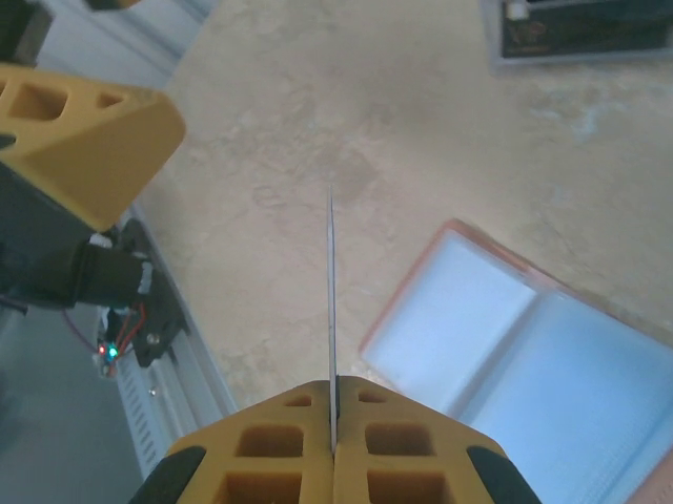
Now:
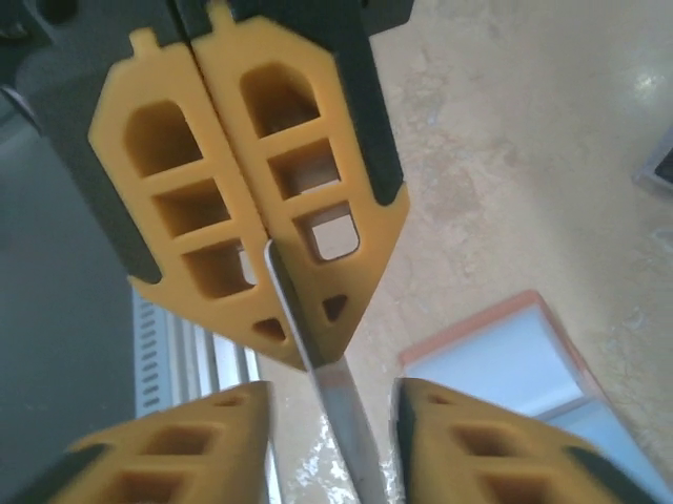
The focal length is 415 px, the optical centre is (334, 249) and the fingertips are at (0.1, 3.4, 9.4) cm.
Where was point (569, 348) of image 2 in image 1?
[504, 255]
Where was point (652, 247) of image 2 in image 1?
[537, 121]
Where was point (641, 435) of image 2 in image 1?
[611, 303]
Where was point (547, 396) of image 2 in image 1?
[504, 313]
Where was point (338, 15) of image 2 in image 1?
out of view
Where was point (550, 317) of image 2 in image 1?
[474, 235]
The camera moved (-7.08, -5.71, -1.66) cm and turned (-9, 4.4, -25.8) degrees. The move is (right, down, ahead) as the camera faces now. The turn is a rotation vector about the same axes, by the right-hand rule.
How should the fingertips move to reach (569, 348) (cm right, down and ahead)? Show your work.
In image 1: (504, 255)
Lens distortion: small
With the camera's turn undone = (504, 255) rotated by (9, -4.4, 25.8) degrees = (464, 257)
Parallax in x = 464 - 569 = -105 px
Pixels from centre = 464 - 334 = 130 px
Depth = (focal length · move right - pixels from centre · move ahead) / parallax = (415 · (-7.08) - 130 · (-1.66)) / (-105) = (-2938.2 - (-215.8)) / (-105) = -2722.4 / (-105) = 25.9 cm
Right of the camera = (x - centre x) · depth / focal length = (569 - 334) · 25.9 / 415 = 14.7 cm
Down from the camera = (y - centre y) · depth / focal length = (348 - 249) · 25.9 / 415 = 6.2 cm
From the fingertips = (right, down, depth) - fingertips = (14.7, 6.2, 25.9) - (0.1, 3.4, 9.4) = (14.6, 2.8, 16.5) cm
If I closed now, would that point be between the fingertips? no
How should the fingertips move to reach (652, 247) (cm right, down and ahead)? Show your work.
In image 1: (537, 121)
Lens distortion: small
With the camera's turn undone = (537, 121) rotated by (9, -4.4, 25.8) degrees = (557, 152)
Parallax in x = 557 - 652 = -95 px
Pixels from centre = 557 - 334 = 223 px
Depth = (focal length · move right - pixels from centre · move ahead) / parallax = (415 · (-7.08) - 223 · (-1.66)) / (-95) = (-2938.2 - (-370.18)) / (-95) = -2568.02 / (-95) = 27.0 cm
Right of the camera ≈ 20.9 cm
Down from the camera ≈ -0.1 cm
From the fingertips = (right, down, depth) - fingertips = (20.9, -0.1, 27.0) - (0.1, 3.4, 9.4) = (20.8, -3.5, 17.6) cm
If I closed now, would that point be between the fingertips? no
